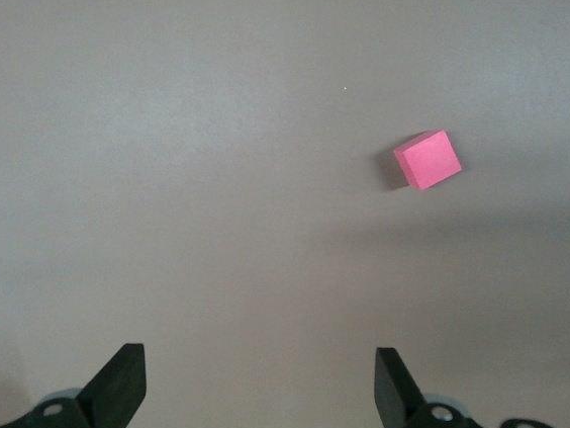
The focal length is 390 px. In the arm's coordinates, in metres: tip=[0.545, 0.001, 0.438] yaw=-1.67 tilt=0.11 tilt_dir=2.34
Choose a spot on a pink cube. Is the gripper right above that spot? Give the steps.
Pink cube: pixel (429, 161)
Where the gripper would land: (298, 212)
Error right in the image ≈ 0.175 m
Error up in the image ≈ 0.076 m
Image right, in the arm's axes = (cos(yaw), sin(yaw)) = (cos(-1.67), sin(-1.67)) = (-0.099, -0.995)
Image up, in the arm's axes = (-sin(yaw), cos(yaw)) = (0.995, -0.099)
Move = error right * image right + error up * image up = 0.175 * (-0.099, -0.995) + 0.076 * (0.995, -0.099) = (0.058, -0.182) m
Target = tip + move = (0.545, 0.001) + (0.058, -0.182) = (0.603, -0.181) m
Distance to move = sqrt(0.058^2 + (-0.182)^2) = 0.191 m
Lined up (within 0.02 m)? 0.191 >= 0.02, so no
